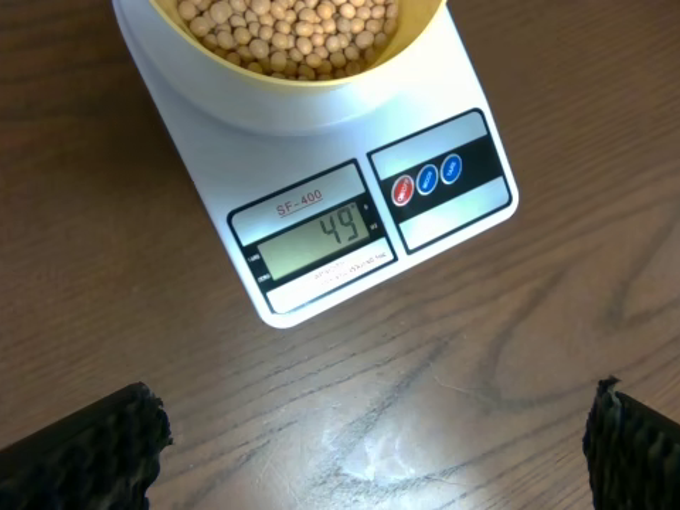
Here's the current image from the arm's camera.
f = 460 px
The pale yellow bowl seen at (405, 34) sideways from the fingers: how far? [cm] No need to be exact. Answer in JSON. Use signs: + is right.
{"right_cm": 1}
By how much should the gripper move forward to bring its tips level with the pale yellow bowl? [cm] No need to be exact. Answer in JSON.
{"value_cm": 13}
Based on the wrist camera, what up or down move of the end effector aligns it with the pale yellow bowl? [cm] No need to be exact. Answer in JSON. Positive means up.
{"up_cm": 7}
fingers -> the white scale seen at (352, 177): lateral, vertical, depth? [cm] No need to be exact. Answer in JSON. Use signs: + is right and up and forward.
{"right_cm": -1, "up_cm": 1, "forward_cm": 15}
